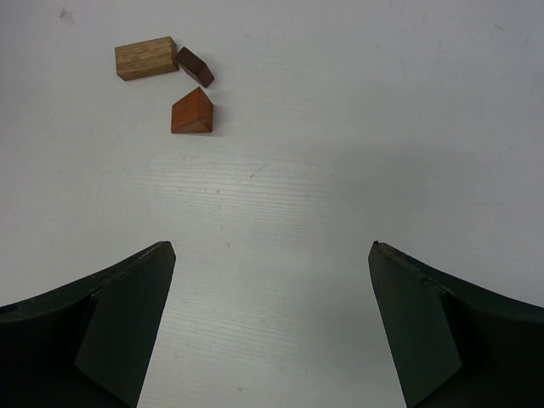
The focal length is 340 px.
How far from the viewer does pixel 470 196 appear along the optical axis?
0.292 m

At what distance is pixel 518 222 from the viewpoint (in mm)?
286

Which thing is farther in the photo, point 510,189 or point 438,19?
point 438,19

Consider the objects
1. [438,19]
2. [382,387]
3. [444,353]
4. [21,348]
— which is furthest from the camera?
[438,19]

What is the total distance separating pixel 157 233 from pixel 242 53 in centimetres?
19.5

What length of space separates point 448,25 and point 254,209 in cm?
24.9

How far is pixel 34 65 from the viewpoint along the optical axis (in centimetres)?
35.4

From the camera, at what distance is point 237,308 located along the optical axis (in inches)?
12.04

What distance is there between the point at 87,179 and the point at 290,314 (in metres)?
0.239

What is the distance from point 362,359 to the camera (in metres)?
0.290

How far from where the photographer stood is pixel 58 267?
0.329 meters

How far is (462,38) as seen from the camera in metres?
0.306

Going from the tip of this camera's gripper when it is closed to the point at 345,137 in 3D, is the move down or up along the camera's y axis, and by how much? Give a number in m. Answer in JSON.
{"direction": "up", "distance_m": 0.081}

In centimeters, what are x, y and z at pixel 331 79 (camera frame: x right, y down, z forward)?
(5.9, -11.7, 31.7)

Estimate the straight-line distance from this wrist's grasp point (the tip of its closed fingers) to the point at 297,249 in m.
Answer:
0.160

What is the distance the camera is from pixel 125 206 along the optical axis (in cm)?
32.7

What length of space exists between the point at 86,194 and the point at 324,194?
0.235 m

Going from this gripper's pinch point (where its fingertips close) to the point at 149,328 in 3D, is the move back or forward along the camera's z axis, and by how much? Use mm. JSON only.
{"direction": "back", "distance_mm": 28}

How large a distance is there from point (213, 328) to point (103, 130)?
225mm

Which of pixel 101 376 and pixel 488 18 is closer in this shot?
pixel 101 376

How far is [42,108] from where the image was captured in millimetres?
348

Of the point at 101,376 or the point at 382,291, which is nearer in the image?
the point at 101,376

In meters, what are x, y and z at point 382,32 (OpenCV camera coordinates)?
(0.108, -0.161, 0.315)

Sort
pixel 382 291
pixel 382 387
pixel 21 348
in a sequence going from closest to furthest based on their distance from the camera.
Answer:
pixel 21 348 < pixel 382 291 < pixel 382 387

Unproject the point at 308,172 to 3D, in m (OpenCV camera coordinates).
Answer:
(0.037, -0.027, 0.310)

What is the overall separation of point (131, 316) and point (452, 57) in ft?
1.109

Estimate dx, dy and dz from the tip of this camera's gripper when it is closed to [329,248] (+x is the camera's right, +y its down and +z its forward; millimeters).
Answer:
(54, 21, 153)
